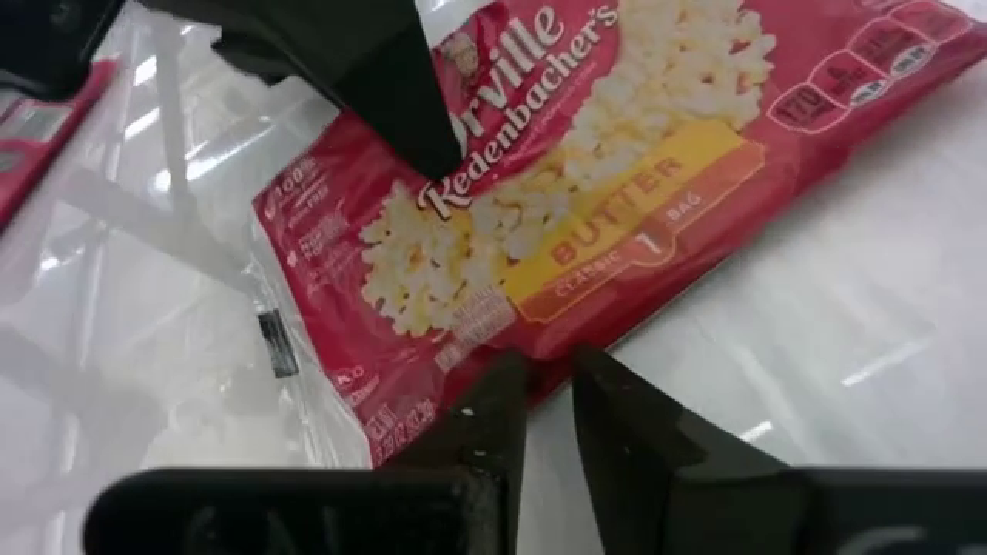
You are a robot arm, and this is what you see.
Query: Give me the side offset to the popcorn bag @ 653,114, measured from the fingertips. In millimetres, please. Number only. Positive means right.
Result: +25
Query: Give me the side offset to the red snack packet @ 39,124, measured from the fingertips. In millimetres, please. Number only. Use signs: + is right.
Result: -292
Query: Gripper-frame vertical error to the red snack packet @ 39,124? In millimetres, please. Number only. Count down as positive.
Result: -39
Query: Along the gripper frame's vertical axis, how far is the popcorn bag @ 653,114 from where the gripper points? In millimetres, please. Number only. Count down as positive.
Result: -51
